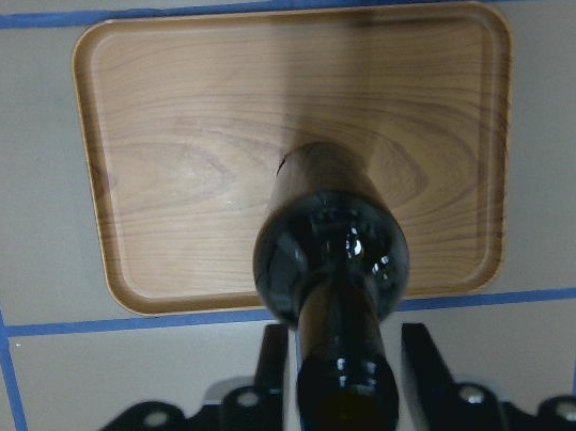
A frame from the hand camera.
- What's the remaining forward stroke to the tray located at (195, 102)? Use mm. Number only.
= 209
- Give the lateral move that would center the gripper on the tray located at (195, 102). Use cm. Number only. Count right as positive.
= -9.3
